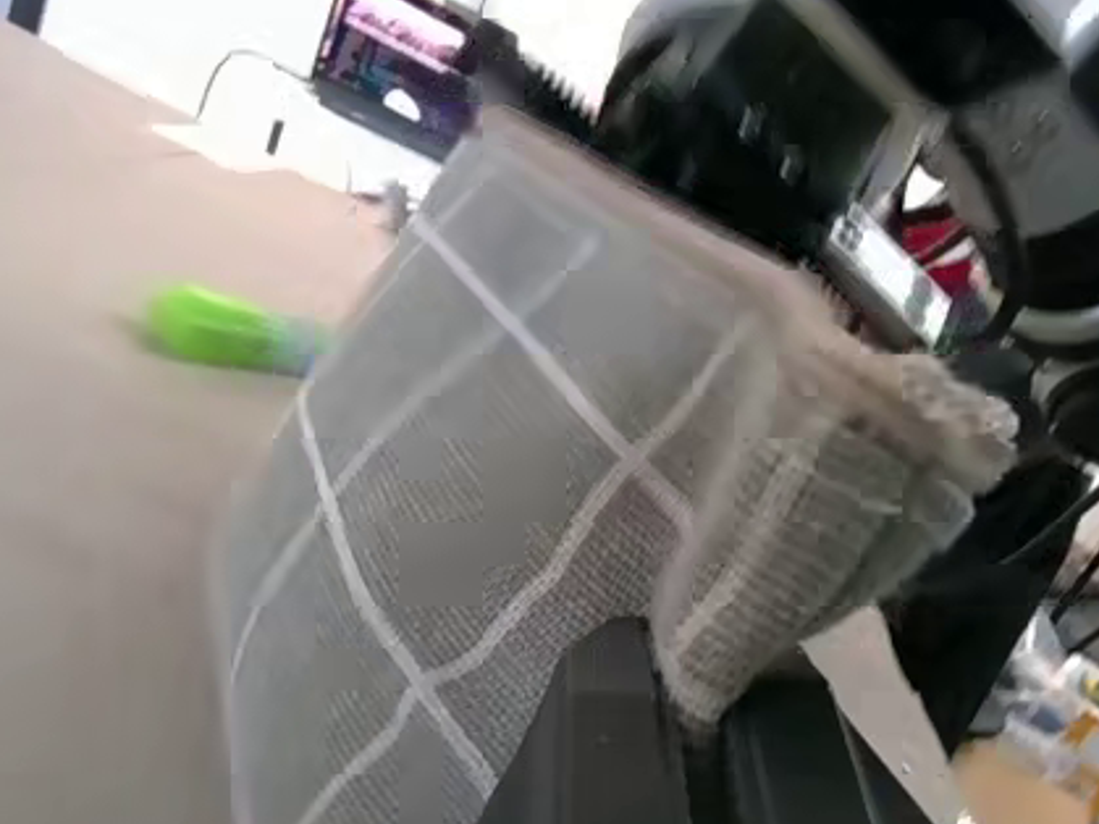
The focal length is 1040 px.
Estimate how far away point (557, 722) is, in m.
0.070
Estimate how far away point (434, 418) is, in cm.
16.2
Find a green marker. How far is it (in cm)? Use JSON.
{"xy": [203, 326], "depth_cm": 33.4}
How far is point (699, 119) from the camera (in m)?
0.203
